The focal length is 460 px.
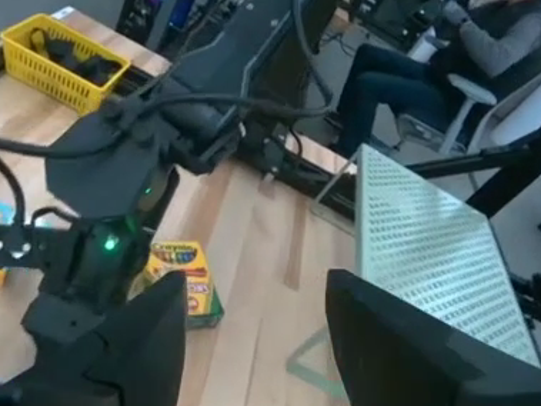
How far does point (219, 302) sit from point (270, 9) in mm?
291

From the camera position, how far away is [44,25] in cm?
65.1

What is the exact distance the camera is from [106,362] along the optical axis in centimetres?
6.1

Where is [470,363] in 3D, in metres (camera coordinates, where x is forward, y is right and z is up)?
(0.066, 0.027, -0.022)

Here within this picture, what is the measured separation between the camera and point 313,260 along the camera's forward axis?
0.66 metres

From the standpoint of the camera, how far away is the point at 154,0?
7.939ft

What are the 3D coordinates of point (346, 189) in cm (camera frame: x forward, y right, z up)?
(78.0, 12.2, 2.2)

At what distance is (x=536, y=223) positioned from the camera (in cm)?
341.2

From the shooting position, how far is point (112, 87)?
64.4 cm

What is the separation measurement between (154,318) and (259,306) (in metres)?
0.48

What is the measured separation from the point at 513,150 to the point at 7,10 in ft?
7.91

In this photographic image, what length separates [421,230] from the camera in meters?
0.58

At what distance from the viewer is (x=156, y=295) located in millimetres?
87

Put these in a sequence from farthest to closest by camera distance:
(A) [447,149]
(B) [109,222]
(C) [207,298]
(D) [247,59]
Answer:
(A) [447,149] → (C) [207,298] → (D) [247,59] → (B) [109,222]

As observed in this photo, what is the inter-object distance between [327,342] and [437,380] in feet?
1.71

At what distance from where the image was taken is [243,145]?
2.422 feet

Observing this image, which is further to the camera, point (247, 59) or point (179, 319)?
point (247, 59)

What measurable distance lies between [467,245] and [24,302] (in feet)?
1.72

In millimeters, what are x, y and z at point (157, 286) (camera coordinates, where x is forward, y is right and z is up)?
(93, -23, -17)

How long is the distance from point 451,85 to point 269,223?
2.05 metres

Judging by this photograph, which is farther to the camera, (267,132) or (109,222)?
(267,132)

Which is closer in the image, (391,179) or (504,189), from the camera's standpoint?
(391,179)

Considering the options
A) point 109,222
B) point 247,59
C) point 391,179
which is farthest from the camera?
point 391,179
